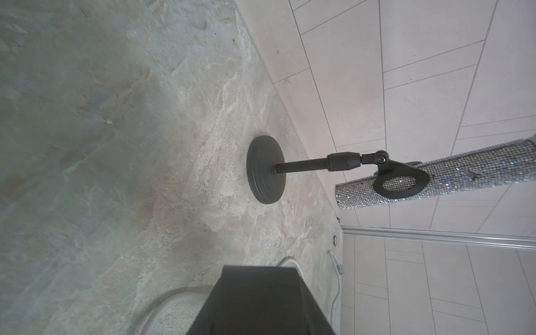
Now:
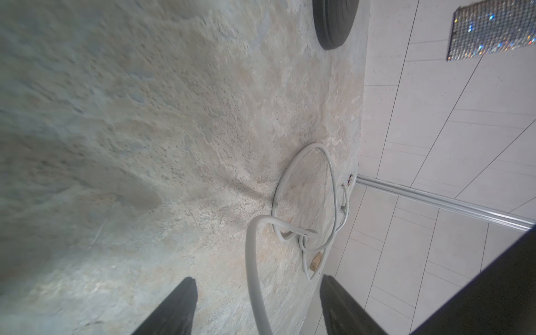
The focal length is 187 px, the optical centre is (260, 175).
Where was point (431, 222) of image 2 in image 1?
[420, 256]
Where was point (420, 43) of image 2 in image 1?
[343, 144]
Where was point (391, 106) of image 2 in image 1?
[344, 179]
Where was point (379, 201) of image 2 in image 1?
[370, 247]
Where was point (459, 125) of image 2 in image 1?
hidden
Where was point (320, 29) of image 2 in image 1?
[263, 201]
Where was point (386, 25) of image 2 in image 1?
[316, 139]
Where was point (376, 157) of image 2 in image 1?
[351, 211]
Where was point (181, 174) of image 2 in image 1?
out of view
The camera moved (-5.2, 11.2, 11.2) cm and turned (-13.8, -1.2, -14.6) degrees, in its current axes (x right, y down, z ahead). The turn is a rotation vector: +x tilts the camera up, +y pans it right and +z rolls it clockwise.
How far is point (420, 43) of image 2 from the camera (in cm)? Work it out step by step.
Match in image 1: (343, 144)
Lens distortion: small, but non-square pixels can throw off triangulation
Depth by eye ≈ 38.3 cm
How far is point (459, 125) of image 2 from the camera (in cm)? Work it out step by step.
Match in image 1: hidden, so can't triangulate
Depth by eye ≈ 46.6 cm
